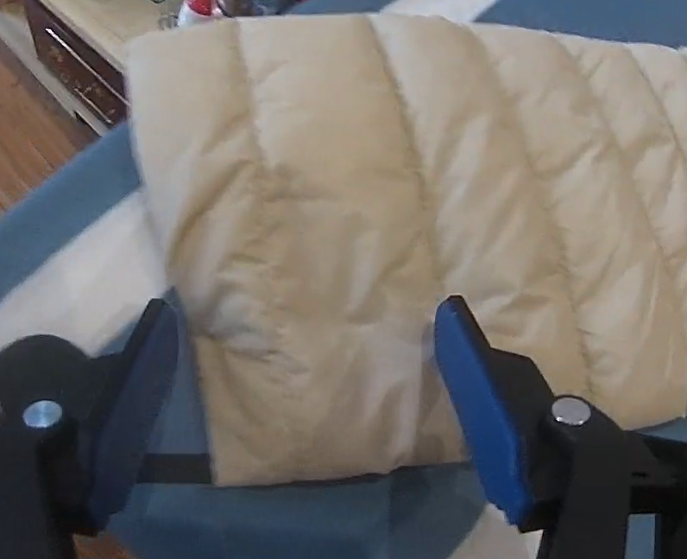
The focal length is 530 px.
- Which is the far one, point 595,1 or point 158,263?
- Point 595,1
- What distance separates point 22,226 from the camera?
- 129 millimetres
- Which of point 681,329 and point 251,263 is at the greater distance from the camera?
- Point 681,329
